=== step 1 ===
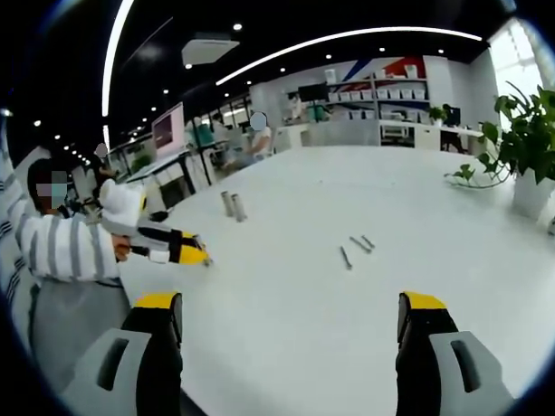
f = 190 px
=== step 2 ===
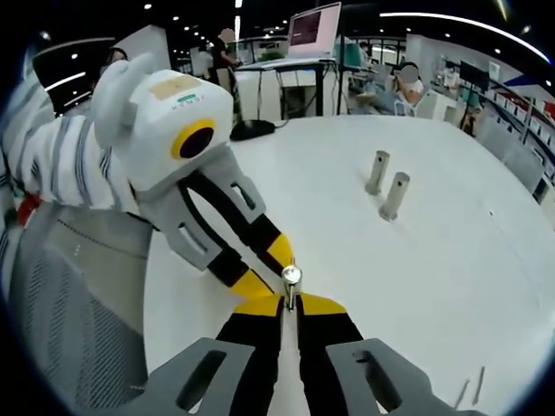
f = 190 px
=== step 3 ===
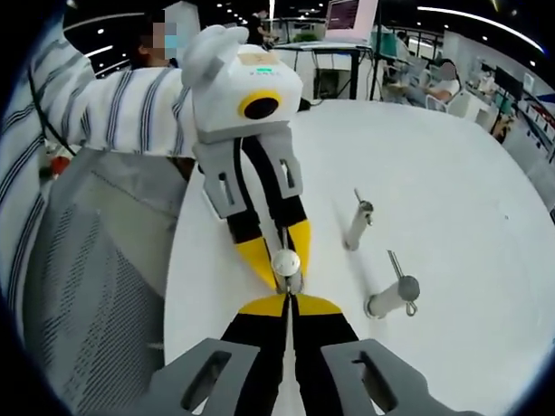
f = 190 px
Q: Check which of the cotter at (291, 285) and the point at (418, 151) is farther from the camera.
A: The point at (418, 151).
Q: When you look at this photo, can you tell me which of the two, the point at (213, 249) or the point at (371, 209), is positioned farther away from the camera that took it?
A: The point at (213, 249).
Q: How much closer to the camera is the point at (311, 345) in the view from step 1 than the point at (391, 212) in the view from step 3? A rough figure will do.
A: 2 inches.
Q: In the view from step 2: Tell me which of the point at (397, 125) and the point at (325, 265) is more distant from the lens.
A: The point at (397, 125).
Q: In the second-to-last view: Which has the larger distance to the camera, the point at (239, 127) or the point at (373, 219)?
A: The point at (239, 127).
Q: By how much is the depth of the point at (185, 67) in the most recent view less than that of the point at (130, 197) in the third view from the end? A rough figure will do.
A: 5 inches.
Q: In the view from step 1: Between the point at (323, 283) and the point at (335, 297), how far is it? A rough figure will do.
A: 1 inch.
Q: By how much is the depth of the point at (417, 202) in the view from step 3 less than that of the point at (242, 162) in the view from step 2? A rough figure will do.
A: 5 inches.
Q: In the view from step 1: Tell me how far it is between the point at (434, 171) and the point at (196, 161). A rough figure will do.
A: 87 inches.
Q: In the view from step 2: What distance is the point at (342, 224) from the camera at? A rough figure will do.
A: 9 inches.
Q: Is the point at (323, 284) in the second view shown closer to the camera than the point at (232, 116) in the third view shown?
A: No.
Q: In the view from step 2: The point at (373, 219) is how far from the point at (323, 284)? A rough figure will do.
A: 4 inches.
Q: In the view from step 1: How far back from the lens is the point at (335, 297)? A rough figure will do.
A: 8 inches.
